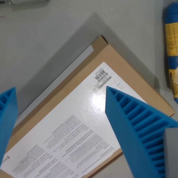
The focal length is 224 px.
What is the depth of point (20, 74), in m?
0.37
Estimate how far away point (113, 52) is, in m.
0.29
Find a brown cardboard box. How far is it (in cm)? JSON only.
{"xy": [100, 63], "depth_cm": 30.2}
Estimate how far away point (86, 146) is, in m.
0.36
